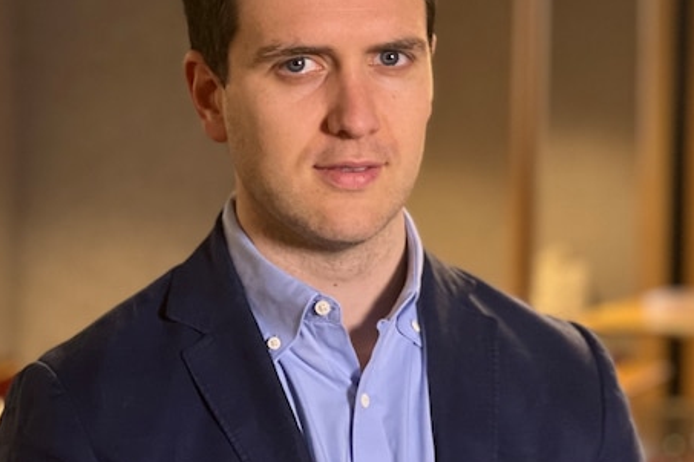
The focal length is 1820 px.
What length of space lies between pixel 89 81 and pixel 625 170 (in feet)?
18.5

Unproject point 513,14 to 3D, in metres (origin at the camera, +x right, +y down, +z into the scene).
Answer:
(0.54, -0.70, 5.85)

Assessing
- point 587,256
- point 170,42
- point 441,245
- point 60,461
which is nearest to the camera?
point 60,461

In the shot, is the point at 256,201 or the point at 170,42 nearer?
the point at 256,201

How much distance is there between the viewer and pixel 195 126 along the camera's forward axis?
12.1 feet

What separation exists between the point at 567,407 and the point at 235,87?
0.42 metres

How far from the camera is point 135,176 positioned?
376 centimetres

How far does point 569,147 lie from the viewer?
8203 millimetres

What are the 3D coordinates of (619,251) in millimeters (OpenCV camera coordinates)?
(1320, 100, 8778)

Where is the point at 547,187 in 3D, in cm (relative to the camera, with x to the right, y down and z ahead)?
(87, -19, 786)

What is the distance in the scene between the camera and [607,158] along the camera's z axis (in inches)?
343

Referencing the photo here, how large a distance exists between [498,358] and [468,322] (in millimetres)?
47

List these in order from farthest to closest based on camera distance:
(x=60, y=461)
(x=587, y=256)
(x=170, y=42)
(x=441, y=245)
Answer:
1. (x=587, y=256)
2. (x=441, y=245)
3. (x=170, y=42)
4. (x=60, y=461)

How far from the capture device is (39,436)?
1.52m

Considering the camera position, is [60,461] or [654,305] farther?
[654,305]

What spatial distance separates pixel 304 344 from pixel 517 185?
429cm

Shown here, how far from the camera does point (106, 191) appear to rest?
12.2 ft

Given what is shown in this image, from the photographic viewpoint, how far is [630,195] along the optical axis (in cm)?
910

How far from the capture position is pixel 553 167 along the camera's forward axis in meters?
7.98

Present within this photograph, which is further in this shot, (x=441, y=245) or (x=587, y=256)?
(x=587, y=256)

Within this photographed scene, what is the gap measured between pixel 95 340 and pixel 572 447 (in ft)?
1.44

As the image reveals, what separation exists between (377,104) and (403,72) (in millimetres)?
45

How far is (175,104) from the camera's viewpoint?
3717mm
